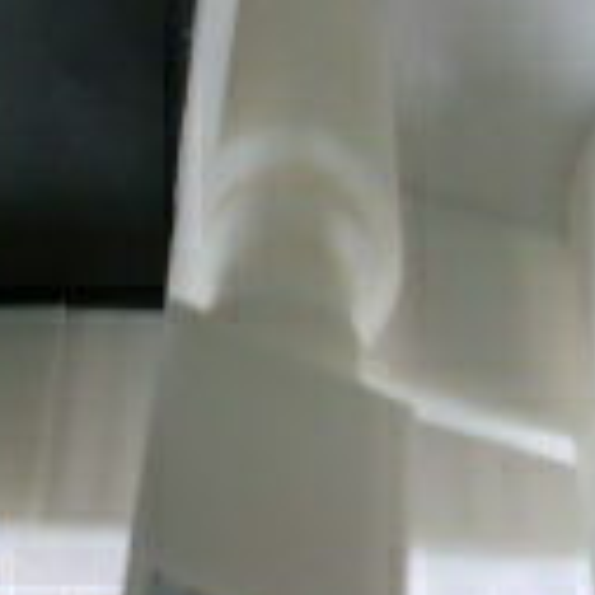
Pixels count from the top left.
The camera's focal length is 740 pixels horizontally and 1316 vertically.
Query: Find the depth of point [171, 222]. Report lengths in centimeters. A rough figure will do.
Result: Somewhere near 15 cm.
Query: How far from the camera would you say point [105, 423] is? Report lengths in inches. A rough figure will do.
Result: Depth: 6 in.
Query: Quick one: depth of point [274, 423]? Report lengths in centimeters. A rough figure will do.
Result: It's 8 cm away.
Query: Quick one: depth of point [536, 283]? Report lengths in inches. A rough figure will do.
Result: Close to 5 in.
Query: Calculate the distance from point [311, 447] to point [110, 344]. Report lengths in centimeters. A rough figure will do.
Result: Just about 8 cm.
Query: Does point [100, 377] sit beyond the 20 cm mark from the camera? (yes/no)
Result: No.
